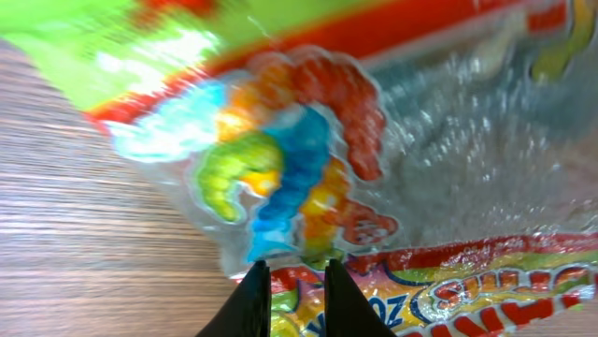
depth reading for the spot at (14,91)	7.1 cm
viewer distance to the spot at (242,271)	10.5 cm
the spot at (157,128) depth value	8.0 cm
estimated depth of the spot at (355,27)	7.2 cm
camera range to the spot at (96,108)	7.6 cm
